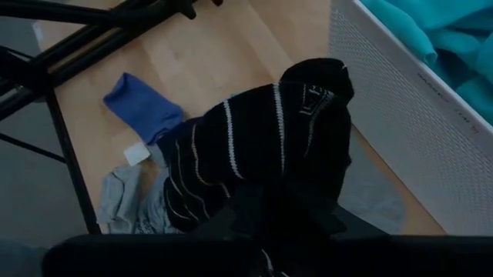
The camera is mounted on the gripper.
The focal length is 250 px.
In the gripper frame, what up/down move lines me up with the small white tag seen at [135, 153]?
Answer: 4.6 in down.
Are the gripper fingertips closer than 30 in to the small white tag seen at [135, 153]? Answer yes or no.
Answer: Yes.
